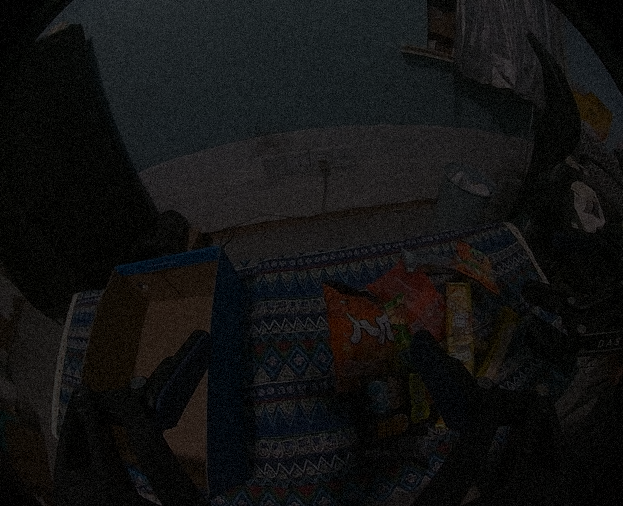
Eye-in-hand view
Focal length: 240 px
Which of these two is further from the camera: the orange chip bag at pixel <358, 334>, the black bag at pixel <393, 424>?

The orange chip bag

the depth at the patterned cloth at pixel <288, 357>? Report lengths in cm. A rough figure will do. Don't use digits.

Thirty-one centimetres

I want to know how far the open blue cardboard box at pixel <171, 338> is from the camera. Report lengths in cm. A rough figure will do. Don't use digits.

Thirty-five centimetres

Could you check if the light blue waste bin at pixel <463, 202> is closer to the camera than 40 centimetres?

No

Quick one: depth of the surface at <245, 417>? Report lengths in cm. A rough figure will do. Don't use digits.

Twenty-six centimetres

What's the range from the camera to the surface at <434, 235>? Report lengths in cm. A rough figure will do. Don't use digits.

Forty-two centimetres

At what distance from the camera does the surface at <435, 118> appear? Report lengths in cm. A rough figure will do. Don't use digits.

Seventy-one centimetres

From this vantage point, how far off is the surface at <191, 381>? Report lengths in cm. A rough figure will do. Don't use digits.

Eight centimetres

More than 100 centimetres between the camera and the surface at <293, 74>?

No

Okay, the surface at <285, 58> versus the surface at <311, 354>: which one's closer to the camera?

The surface at <311, 354>

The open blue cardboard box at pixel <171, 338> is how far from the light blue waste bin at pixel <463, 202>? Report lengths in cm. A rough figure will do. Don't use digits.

Ninety-eight centimetres

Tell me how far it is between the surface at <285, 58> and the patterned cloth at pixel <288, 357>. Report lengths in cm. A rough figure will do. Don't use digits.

Seventy-eight centimetres

